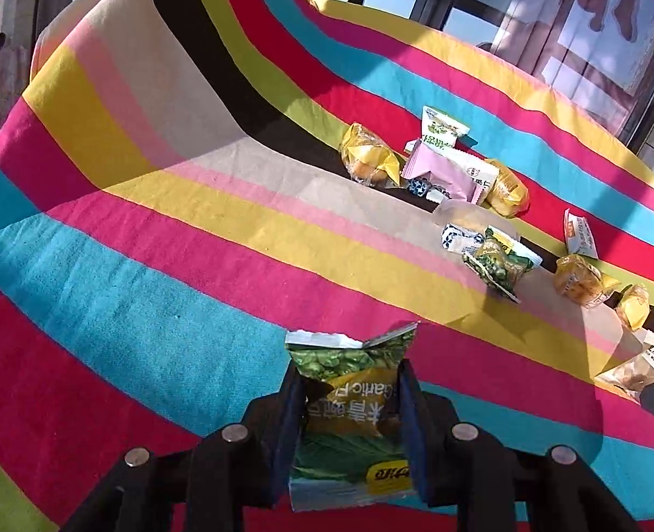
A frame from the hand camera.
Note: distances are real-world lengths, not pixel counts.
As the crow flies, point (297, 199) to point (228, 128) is 4.1 in.
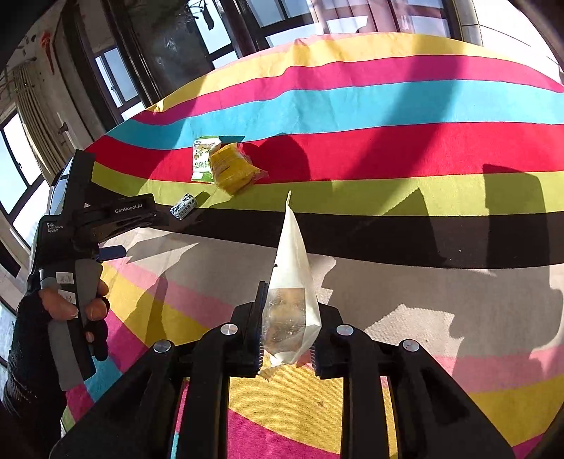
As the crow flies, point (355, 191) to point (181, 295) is 7.4 in.
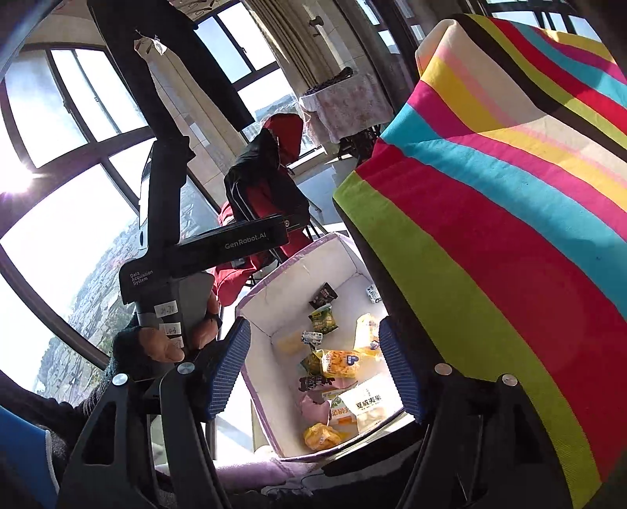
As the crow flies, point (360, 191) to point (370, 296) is 9.2 in.
